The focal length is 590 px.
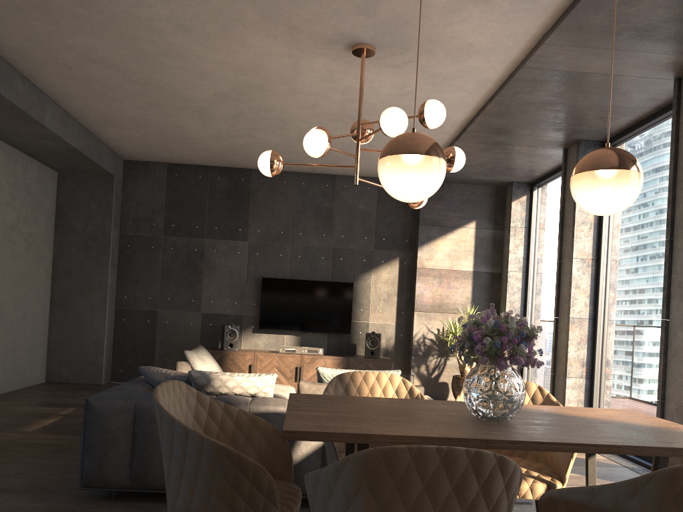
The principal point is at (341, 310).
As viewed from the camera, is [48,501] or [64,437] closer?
[48,501]

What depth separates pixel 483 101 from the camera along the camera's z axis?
5190 mm

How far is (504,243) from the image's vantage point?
26.7ft

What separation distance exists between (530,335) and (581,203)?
1.71 ft

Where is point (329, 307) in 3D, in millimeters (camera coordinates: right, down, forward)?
(-161, -32, 8146)

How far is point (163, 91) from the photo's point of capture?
5.40 metres

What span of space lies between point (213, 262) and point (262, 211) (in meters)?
0.98

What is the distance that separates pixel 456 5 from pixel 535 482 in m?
2.87

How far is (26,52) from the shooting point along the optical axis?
4708mm

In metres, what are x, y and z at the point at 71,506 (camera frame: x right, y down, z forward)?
(-1.44, 1.05, 3.15)

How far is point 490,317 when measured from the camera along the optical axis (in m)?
2.03

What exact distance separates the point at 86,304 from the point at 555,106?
6.07m

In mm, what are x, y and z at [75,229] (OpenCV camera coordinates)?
(-3489, -1055, 7731)

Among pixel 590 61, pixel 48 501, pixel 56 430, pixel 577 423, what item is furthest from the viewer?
pixel 56 430

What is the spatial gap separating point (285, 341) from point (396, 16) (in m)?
5.08

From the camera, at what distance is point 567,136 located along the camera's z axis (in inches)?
231

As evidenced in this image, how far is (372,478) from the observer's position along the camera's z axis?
4.19 feet

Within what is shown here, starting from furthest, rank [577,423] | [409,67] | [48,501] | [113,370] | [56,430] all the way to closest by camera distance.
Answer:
[113,370], [56,430], [409,67], [48,501], [577,423]

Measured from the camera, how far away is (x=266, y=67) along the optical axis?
15.5 ft

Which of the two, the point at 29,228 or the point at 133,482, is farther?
the point at 29,228

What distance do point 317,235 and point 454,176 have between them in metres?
2.02

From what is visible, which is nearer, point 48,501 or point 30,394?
point 48,501

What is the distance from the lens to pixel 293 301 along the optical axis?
811 cm
